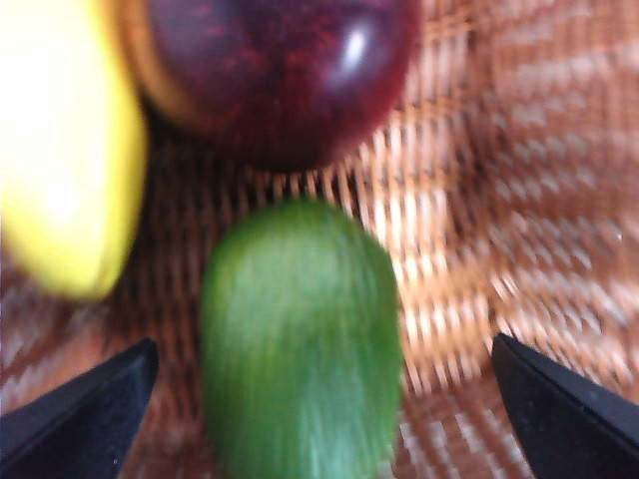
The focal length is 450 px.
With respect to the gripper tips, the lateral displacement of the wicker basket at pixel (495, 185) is five centimetres right.
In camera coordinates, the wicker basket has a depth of fourteen centimetres.
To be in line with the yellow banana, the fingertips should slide six centimetres left.
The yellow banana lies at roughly ten centimetres from the camera.
